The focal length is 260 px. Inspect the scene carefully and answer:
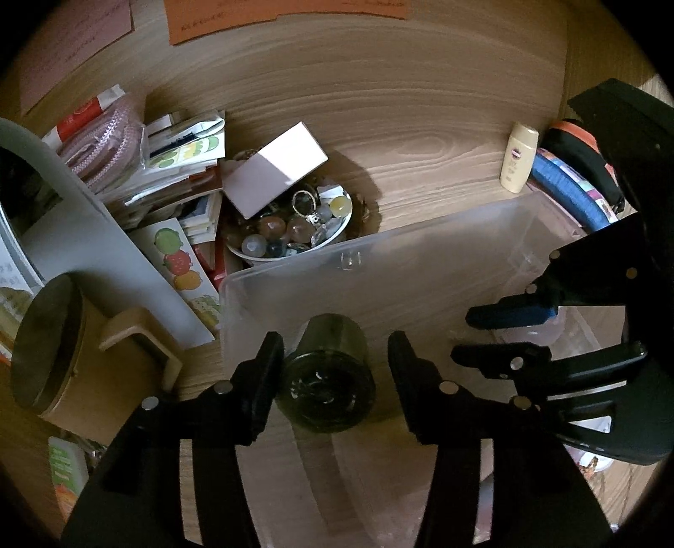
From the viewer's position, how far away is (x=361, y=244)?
0.142 metres

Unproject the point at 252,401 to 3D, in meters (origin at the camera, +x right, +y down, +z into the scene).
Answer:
(-0.027, 0.041, 0.073)

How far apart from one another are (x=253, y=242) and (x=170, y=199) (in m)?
0.067

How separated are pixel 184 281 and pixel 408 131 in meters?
0.253

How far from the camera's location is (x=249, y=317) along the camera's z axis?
13.9 centimetres

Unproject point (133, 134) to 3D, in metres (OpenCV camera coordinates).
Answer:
(-0.116, -0.079, 0.097)

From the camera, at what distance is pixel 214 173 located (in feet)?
0.424

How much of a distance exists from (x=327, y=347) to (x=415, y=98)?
0.834 ft

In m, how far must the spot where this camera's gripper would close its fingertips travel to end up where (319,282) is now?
0.040

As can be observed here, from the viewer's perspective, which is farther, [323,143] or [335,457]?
[323,143]

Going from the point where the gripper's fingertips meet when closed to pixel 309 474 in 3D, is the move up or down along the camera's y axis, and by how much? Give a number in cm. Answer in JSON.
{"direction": "down", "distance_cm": 8.9}

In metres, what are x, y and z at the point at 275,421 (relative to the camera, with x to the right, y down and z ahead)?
(-0.040, 0.097, 0.146)

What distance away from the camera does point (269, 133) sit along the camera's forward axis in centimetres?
20.2

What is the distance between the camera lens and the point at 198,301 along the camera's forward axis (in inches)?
6.43

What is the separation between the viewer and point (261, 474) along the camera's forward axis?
122 mm

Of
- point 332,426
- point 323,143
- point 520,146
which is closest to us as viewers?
point 332,426

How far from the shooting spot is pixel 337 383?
0.296ft

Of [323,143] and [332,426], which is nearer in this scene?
[332,426]

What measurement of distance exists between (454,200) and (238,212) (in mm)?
250

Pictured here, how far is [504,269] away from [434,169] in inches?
5.92

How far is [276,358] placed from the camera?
0.097 m

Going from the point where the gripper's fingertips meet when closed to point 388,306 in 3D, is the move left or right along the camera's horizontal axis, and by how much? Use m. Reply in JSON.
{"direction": "right", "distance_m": 0.040}

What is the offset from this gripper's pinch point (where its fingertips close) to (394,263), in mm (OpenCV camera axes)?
(38, -41, 36)

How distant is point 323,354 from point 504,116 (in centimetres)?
36.9

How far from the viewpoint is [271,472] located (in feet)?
0.406

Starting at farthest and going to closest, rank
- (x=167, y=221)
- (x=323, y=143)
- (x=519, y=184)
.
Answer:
1. (x=519, y=184)
2. (x=323, y=143)
3. (x=167, y=221)

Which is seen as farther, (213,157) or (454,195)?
(454,195)
